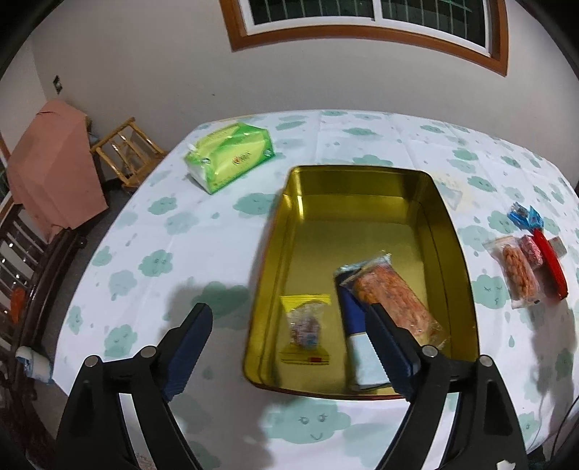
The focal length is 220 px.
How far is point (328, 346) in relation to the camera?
0.577 feet

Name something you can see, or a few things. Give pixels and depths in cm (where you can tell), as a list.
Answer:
- small yellow packet [306, 325]: 16.8 cm
- blue packet [356, 329]: 16.4 cm
- gold tin [457, 253]: 15.9 cm
- navy packet [349, 307]: 17.8 cm
- clear orange-biscuit packet [393, 300]

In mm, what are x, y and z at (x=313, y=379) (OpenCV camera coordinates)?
(21, 110, 160)

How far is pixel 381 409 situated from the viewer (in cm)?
13.4

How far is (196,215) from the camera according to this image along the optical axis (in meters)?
0.308

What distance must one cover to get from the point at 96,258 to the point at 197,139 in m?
0.382

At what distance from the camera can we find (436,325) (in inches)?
5.64

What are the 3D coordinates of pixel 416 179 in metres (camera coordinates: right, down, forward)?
(0.156, -0.081, 0.231)

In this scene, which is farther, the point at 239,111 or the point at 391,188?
the point at 239,111

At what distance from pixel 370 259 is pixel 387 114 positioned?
0.443 m

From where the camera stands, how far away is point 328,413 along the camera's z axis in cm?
14.1

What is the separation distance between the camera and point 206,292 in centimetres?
22.8

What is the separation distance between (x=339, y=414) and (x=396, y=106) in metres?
1.281

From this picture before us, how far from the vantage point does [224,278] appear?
235 millimetres

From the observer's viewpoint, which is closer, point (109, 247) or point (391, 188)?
point (391, 188)

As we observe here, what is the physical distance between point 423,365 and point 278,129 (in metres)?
0.493

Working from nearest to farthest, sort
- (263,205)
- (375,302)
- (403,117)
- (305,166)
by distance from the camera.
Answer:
(375,302)
(305,166)
(263,205)
(403,117)

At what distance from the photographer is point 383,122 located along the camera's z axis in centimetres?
42.2
